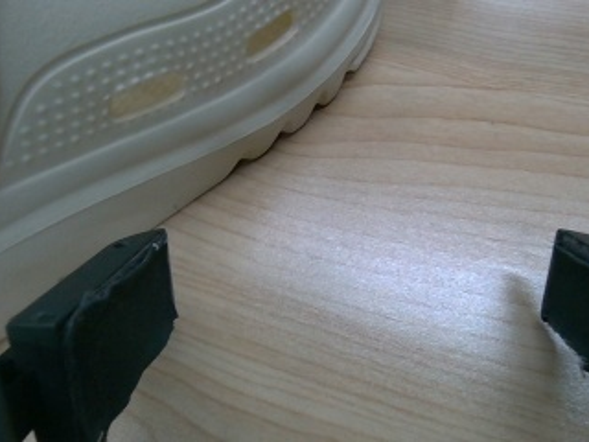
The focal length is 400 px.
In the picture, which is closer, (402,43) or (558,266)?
(558,266)

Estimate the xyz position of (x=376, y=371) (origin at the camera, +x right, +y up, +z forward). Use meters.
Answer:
(0.021, -0.038, 0.100)

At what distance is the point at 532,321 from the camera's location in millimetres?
98

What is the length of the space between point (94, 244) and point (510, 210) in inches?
4.60

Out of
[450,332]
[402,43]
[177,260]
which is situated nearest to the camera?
[450,332]

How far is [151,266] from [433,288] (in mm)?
71

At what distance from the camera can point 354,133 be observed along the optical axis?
0.13 metres

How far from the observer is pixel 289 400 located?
0.10m

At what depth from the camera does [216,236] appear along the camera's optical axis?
4.86 inches

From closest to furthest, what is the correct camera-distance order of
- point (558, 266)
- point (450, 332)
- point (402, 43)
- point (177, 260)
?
point (558, 266) → point (450, 332) → point (177, 260) → point (402, 43)

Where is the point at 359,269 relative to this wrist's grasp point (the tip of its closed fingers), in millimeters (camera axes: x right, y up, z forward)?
(2, -5, 0)

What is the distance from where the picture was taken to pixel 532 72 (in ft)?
0.42

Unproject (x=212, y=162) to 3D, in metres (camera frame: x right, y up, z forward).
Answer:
(-0.024, 0.017, 0.118)

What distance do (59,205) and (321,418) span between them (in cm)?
8.2

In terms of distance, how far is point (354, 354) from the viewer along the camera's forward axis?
10.3cm

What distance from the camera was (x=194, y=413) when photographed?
0.10m

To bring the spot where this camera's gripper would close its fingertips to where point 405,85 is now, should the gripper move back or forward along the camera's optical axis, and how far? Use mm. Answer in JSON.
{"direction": "forward", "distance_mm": 23}

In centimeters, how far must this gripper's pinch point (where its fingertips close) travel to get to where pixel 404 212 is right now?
2.0

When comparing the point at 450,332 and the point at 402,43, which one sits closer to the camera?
the point at 450,332

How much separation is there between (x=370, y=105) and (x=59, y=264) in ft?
0.34

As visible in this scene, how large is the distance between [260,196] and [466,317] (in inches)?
2.73

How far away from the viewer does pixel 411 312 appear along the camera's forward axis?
0.10 m

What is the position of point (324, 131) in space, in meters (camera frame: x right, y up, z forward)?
(0.010, 0.030, 0.133)

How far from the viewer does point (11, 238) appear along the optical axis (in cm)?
9.6

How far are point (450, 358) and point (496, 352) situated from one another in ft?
0.04

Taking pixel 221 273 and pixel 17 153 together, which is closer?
pixel 17 153

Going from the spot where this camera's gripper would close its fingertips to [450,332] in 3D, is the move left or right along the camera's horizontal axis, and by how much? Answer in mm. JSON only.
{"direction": "right", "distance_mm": 24}
